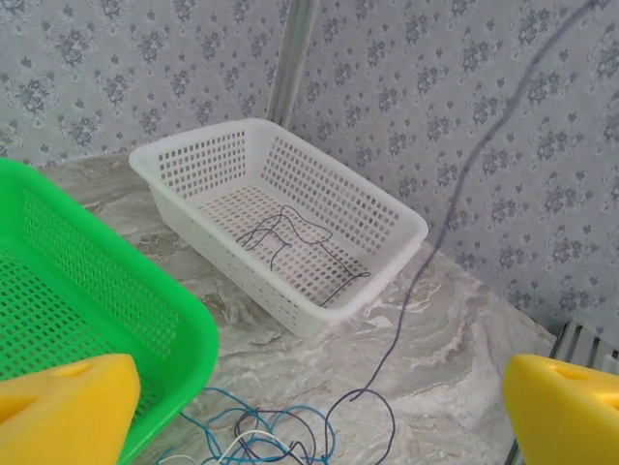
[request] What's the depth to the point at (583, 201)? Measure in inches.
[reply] 22.5
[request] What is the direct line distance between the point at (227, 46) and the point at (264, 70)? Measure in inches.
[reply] 4.7
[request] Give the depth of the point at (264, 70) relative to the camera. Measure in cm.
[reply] 81.1
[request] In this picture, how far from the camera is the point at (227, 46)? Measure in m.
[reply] 0.706
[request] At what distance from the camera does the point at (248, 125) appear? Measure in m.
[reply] 0.622
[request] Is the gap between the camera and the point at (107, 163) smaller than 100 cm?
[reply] Yes
